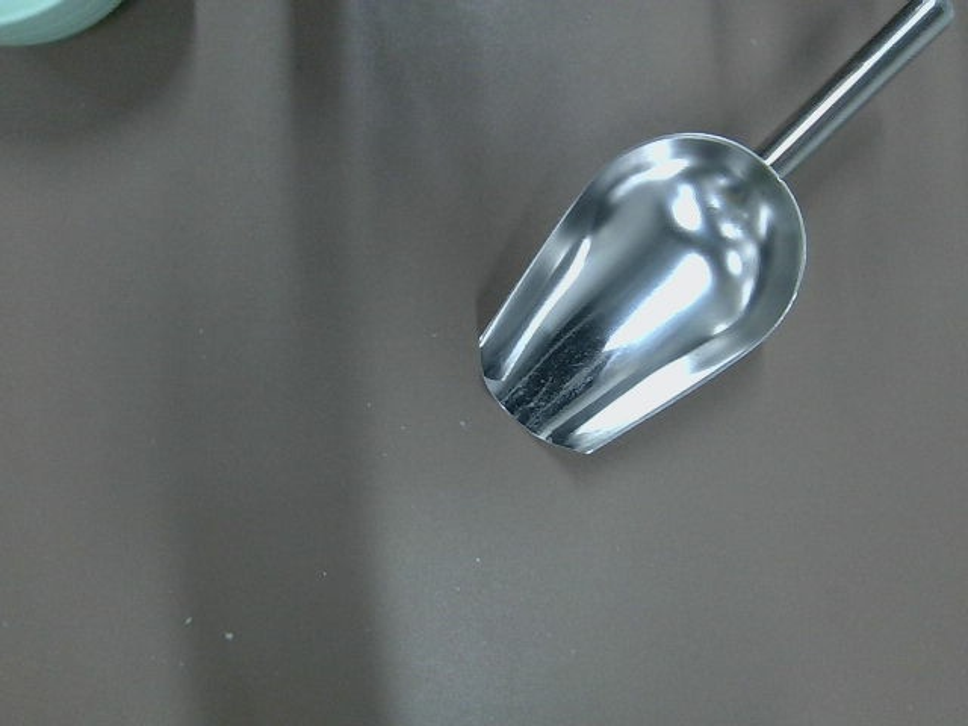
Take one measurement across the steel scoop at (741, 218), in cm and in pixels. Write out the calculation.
True size: about 8.1 cm
Endpoints: (656, 139), (802, 275)
Size in the image = sqrt((802 - 656)^2 + (275 - 139)^2) = 200 px
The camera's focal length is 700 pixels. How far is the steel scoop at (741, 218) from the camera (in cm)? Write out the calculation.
Distance = focal length * true size / size in the image = 700 * 8.1 / 200 = 28.4 cm
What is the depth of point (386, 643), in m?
0.319
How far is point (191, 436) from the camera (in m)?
0.315
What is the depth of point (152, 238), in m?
0.313
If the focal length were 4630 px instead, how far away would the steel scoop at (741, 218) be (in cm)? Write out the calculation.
Distance = focal length * true size / size in the image = 4630 * 8.1 / 200 = 187.5 cm
